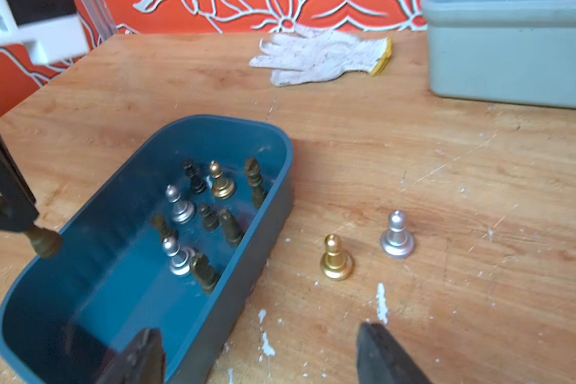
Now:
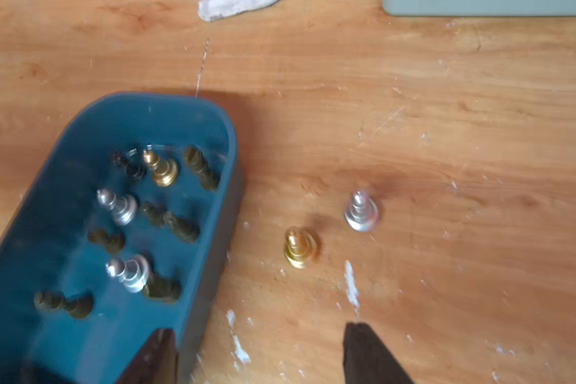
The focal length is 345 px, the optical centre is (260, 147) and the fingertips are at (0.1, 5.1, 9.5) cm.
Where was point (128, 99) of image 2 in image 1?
[206, 121]
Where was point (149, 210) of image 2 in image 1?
[206, 210]
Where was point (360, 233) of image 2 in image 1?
[394, 261]
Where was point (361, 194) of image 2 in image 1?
[399, 218]
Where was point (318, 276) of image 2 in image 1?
[351, 293]
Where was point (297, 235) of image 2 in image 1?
[336, 245]
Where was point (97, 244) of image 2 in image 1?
[157, 229]
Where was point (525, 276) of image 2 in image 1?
[563, 322]
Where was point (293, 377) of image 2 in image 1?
[316, 378]
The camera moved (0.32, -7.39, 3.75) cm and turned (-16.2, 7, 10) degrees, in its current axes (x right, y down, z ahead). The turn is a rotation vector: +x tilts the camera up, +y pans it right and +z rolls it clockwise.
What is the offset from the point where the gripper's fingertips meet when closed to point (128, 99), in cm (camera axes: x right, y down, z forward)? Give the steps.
Match in image 1: (206, 121)
Lens distortion: small
Corrected for the turn = (206, 121) rotated by (16.2, -7, -10) degrees = (144, 31)
Shift in y = 31 - 99 = -68 px
Pixels from centre = 31 - 147 = -116 px
Depth = (focal length * move down - pixels from centre * move ahead) / shift = (345 * (-7.39) - (-116) * 3.75) / (-68) = (-2549.55 - (-435)) / (-68) = -2114.55 / (-68) = 31.1 cm
Right of the camera ≈ -11.9 cm
Down from the camera ≈ -4.0 cm
From the fingertips = (right, down, depth) - fingertips = (-11.9, -4.0, 31.1) - (0.1, 5.1, 9.5) = (-12.0, -9.1, 21.6) cm
Between the fingers? no
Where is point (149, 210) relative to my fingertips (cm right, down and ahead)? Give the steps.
Match in image 1: (206, 210)
Lens distortion: small
Corrected for the turn = (206, 210) rotated by (16.2, -7, -10) degrees = (166, 125)
Shift in y = 125 - 210 = -85 px
Pixels from centre = 125 - 147 = -22 px
Depth = (focal length * move down - pixels from centre * move ahead) / shift = (345 * (-7.39) - (-22) * 3.75) / (-85) = (-2549.55 - (-82.5)) / (-85) = -2467.05 / (-85) = 29.0 cm
Right of the camera ≈ -9.3 cm
Down from the camera ≈ 4.9 cm
From the fingertips = (right, down, depth) - fingertips = (-9.3, 4.9, 29.0) - (0.1, 5.1, 9.5) = (-9.4, -0.2, 19.5) cm
Between the fingers? no
